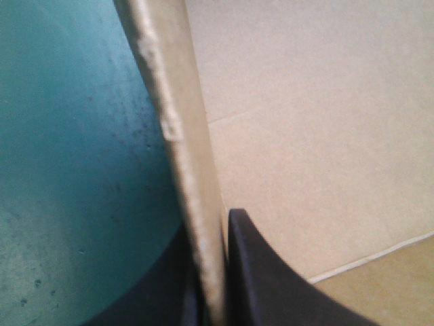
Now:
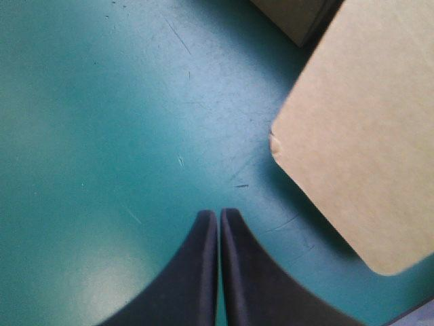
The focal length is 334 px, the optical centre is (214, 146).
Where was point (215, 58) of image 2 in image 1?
out of view
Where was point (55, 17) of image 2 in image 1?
out of view
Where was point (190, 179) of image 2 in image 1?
out of view
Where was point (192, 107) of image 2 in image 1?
out of view
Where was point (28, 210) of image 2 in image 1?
out of view
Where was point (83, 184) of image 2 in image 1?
out of view
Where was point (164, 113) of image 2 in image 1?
out of view
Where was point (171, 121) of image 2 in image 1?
out of view
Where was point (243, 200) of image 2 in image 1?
out of view
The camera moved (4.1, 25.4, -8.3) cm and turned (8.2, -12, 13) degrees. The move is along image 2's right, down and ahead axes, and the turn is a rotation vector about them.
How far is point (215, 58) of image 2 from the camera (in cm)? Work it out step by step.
Match in image 1: out of view, so can't triangulate
Depth ≈ 27.4 cm
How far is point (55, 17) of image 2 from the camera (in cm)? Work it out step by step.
Match in image 1: out of view, so can't triangulate
Depth ≈ 29.3 cm
